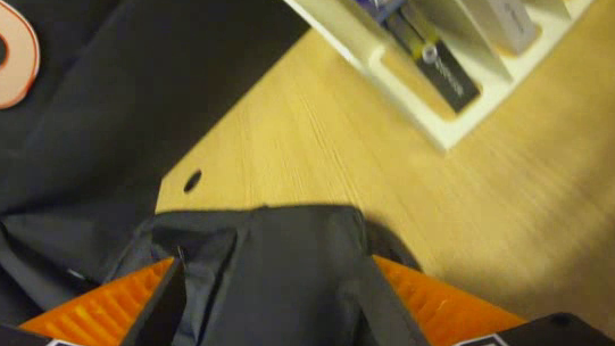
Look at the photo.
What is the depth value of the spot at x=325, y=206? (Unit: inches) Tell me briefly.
Somewhere near 13.3 inches.
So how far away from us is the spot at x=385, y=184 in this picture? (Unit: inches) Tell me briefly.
14.0 inches.
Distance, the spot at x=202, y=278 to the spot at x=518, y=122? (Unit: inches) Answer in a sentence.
The distance is about 13.9 inches.
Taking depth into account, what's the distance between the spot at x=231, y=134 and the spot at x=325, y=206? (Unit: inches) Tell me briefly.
roughly 15.7 inches
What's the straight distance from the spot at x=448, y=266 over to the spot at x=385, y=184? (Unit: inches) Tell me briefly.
Roughly 4.7 inches in a straight line.
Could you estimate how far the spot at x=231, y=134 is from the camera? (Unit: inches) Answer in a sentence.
I'd say 26.9 inches.
